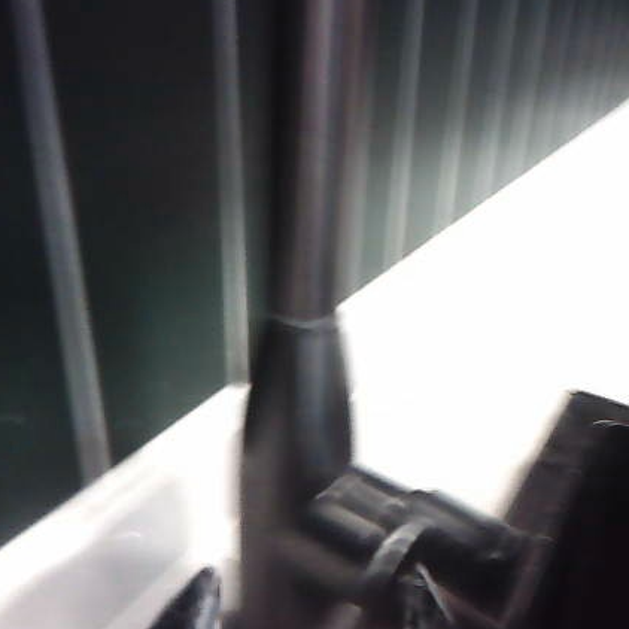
Tell me the distance from the viewpoint to the blurred faucet at (295, 413). A rough figure will do.
Around 19 cm
Checking alignment with the blurred faucet at (295, 413): does the arm go left or right?
Left
